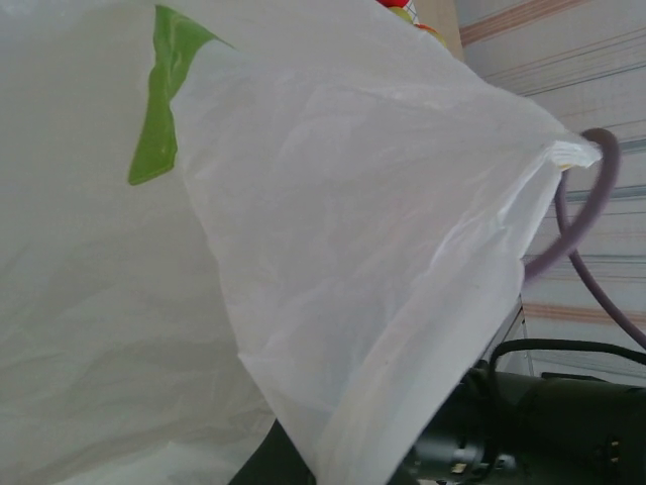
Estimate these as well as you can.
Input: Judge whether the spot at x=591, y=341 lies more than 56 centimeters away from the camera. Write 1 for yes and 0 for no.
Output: 1
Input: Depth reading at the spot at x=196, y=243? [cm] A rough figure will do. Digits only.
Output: 27
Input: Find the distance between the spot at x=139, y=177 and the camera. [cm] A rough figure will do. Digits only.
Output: 25
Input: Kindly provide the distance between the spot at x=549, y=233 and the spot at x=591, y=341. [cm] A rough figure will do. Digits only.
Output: 23
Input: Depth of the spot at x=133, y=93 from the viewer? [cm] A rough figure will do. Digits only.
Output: 25
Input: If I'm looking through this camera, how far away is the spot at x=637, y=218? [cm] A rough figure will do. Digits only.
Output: 60
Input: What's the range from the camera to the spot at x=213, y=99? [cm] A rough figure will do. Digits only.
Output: 24
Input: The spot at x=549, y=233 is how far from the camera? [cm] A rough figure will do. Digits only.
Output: 68
